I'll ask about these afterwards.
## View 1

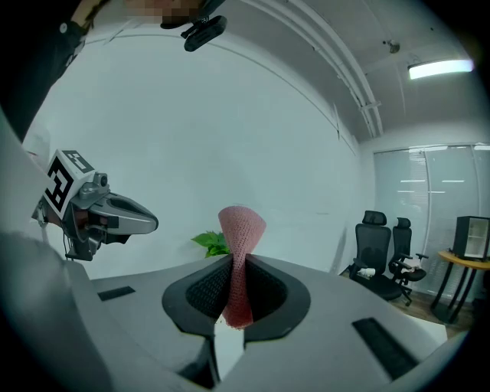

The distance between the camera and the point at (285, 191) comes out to 721 mm.
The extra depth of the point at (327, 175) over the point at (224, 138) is 449 mm.
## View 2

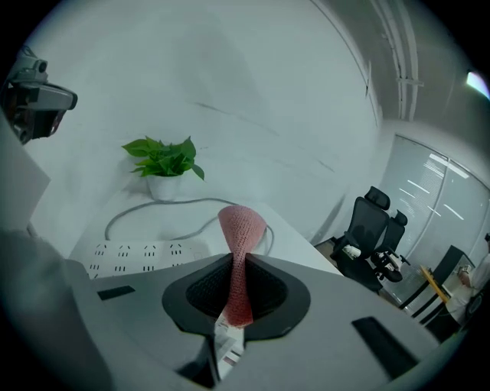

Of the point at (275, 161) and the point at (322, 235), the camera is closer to the point at (275, 161).
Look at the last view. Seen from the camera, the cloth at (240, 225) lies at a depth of 111 mm.
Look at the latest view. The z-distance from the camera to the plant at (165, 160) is 229 mm.
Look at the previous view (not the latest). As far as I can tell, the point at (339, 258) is 1308 mm from the camera.
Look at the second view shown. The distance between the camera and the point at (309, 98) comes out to 425 mm.
